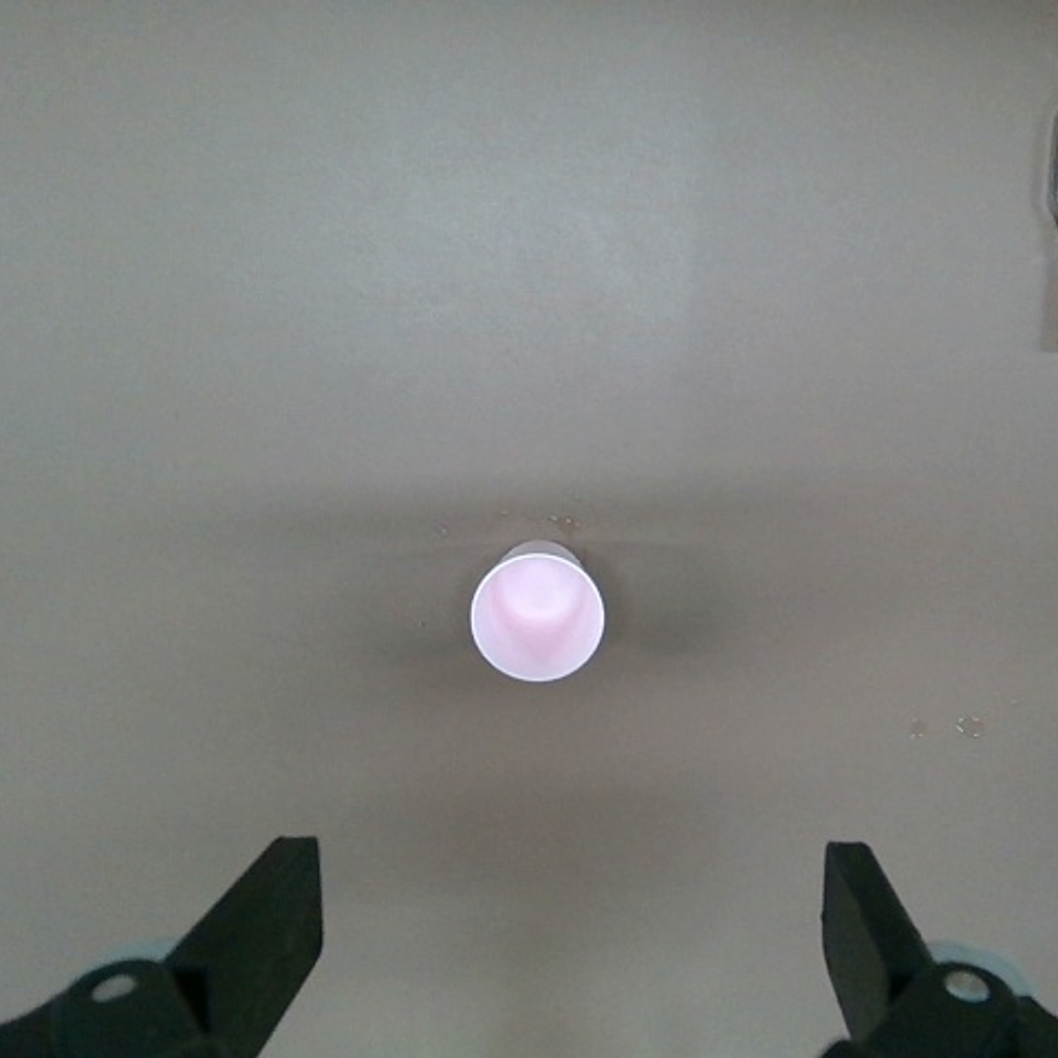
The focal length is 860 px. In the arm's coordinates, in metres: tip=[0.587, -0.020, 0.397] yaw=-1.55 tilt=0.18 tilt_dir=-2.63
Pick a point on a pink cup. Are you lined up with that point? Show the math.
Pink cup: at (538, 607)
Spot straight below the gripper: (560, 482)
Gap right in the picture ≈ -0.016 m
Gap up in the picture ≈ -0.070 m
Picture right, in the arm's axes = (cos(yaw), sin(yaw)) = (cos(-1.55), sin(-1.55)) = (0.021, -1.000)
Picture up, in the arm's axes = (-sin(yaw), cos(yaw)) = (1.000, 0.021)
Move = gap right · picture right + gap up · picture up = -0.016 · (0.021, -1.000) + (-0.070) · (1.000, 0.021) = (-0.070, 0.015) m
Target = tip + move = (0.587, -0.020) + (-0.070, 0.015) = (0.517, -0.005) m
Distance to move = √((-0.070)² + 0.015²) = 0.072 m
Lined up (within 0.02 m)? 0.072 ≥ 0.02, so no
